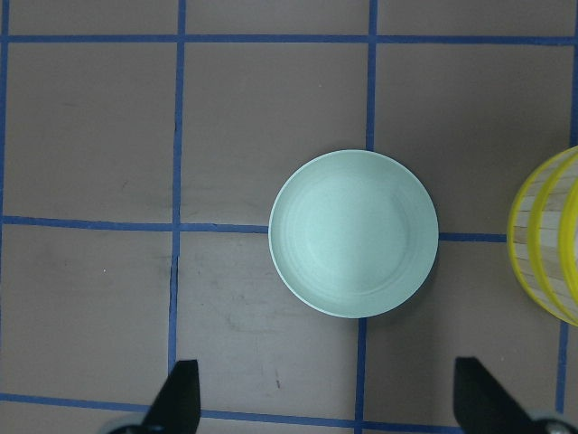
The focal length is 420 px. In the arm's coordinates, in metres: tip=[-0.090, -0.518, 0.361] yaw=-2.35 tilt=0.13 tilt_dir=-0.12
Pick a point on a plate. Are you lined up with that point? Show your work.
Plate: at (354, 235)
Going straight down, the gripper lands at: (324, 262)
Offset right in the picture ≈ 0.038 m
Offset up in the picture ≈ 0.034 m
Picture right, in the arm's axes = (cos(yaw), sin(yaw)) = (cos(-2.35), sin(-2.35)) = (-0.703, -0.711)
Picture up, in the arm's axes = (-sin(yaw), cos(yaw)) = (0.711, -0.703)
Move = offset right × picture right + offset up × picture up = 0.038 × (-0.703, -0.711) + 0.034 × (0.711, -0.703) = (-0.003, -0.051) m
Target = tip + move = (-0.090, -0.518) + (-0.003, -0.051) = (-0.093, -0.569) m
Length of the move = √((-0.003)² + (-0.051)²) = 0.051 m
Lined up (within 0.02 m)? 0.051 ≥ 0.02, so no
